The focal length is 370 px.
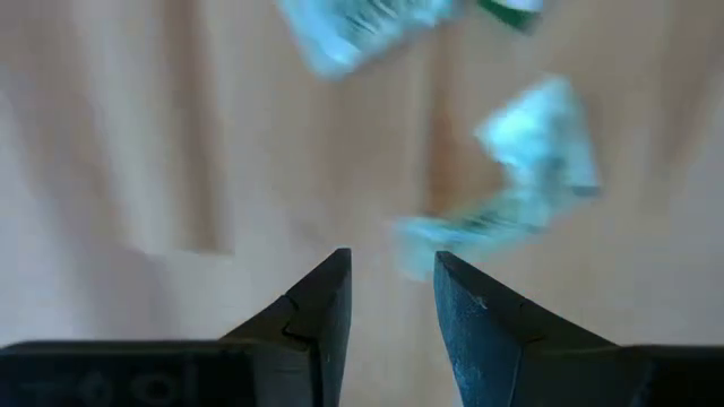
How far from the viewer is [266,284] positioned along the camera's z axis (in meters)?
0.18

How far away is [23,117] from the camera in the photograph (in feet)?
0.49

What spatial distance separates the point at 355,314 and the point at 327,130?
0.299 ft

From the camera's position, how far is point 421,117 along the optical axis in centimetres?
15.3

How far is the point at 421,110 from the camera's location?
0.15m

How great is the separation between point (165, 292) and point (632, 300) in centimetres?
23.3

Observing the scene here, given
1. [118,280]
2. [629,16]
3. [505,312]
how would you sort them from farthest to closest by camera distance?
1. [118,280]
2. [629,16]
3. [505,312]

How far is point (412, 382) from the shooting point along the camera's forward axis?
197 millimetres

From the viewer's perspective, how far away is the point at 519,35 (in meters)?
0.14

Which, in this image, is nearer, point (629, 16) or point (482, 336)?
point (482, 336)

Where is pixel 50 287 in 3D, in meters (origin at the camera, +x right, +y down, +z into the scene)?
(-0.151, 0.039, 0.173)

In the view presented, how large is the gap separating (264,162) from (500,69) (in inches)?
4.14

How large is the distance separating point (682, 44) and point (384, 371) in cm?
19.9

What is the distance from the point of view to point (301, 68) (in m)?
0.15

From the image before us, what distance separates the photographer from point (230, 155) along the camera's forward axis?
0.16m

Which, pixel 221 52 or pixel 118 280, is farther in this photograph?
pixel 118 280

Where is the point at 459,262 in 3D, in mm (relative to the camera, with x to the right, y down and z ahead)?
(26, 15, 98)

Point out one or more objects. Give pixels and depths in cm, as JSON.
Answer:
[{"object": "packet", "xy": [532, 147], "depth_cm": 15.6}]
